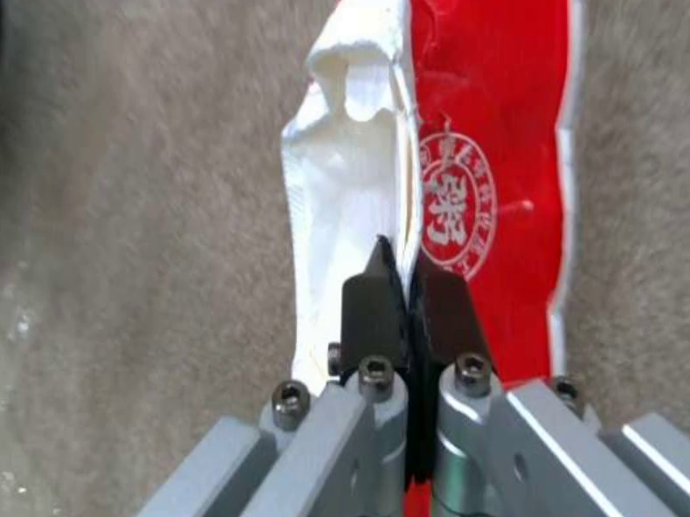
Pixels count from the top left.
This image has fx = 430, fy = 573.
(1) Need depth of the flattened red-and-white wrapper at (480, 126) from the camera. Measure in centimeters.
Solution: ~16.2 cm
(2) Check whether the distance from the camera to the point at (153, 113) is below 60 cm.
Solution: yes
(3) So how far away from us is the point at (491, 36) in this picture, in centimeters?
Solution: ~16.1 cm
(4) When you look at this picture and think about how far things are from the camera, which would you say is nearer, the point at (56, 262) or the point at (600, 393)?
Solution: the point at (600, 393)
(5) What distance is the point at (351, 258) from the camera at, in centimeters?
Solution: ~15.1 cm
